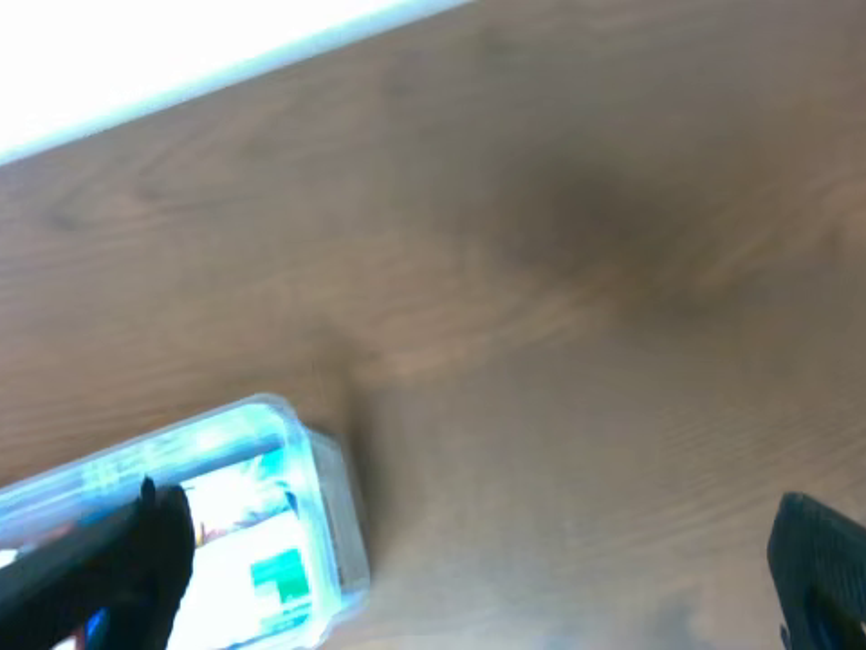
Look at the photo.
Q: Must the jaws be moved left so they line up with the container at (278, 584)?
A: Yes
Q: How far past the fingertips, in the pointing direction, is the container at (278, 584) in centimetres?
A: I'd say 17.3 centimeters.
